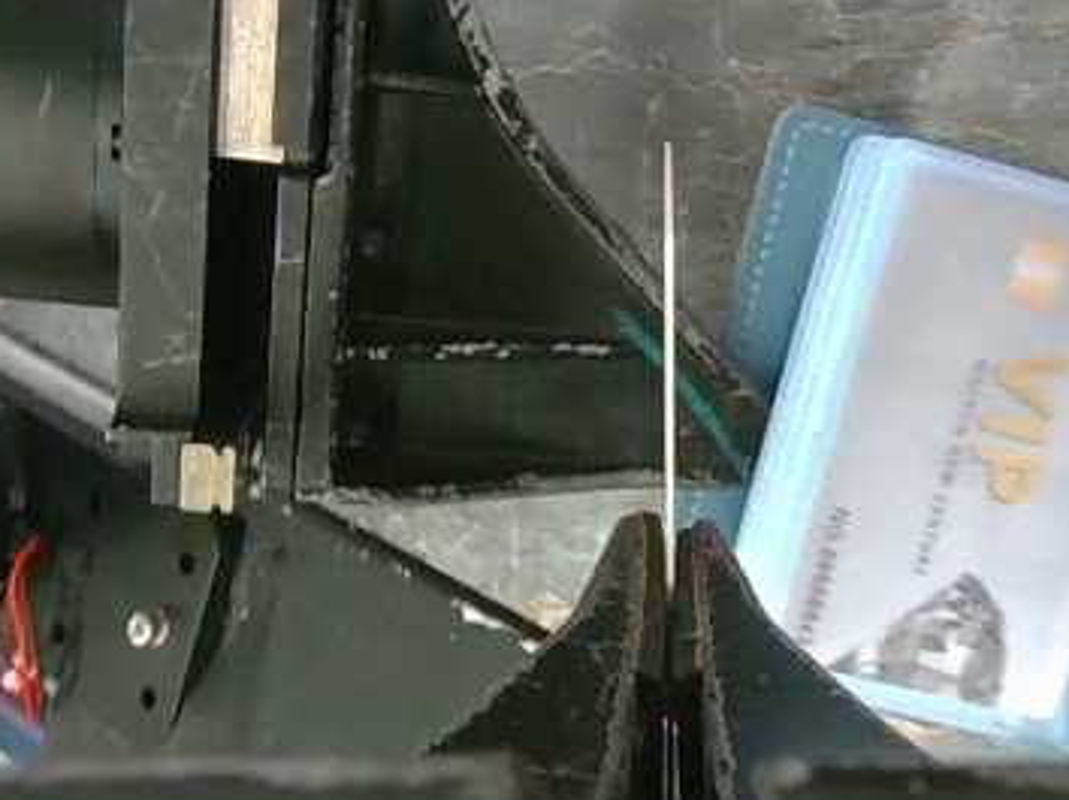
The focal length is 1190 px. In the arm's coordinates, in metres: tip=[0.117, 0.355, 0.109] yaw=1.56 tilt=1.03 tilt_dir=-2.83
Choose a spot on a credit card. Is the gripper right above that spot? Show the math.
Credit card: at (1016, 339)
Spot straight below the gripper: (854, 530)
Error right in the image ~ 0.028 m
Error up in the image ~ 0.033 m
Image right, in the arm's axes = (cos(yaw), sin(yaw)) = (cos(1.56), sin(1.56)) = (0.011, 1.000)
Image up, in the arm's axes = (-sin(yaw), cos(yaw)) = (-1.000, 0.011)
Move = error right * image right + error up * image up = 0.028 * (0.011, 1.000) + 0.033 * (-1.000, 0.011) = (-0.033, 0.028) m
Target = tip + move = (0.117, 0.355) + (-0.033, 0.028) = (0.084, 0.383) m
Distance to move = sqrt((-0.033)**2 + 0.028**2) = 0.043 m
Lined up (within 0.02 m)? 0.043 >= 0.02, so no
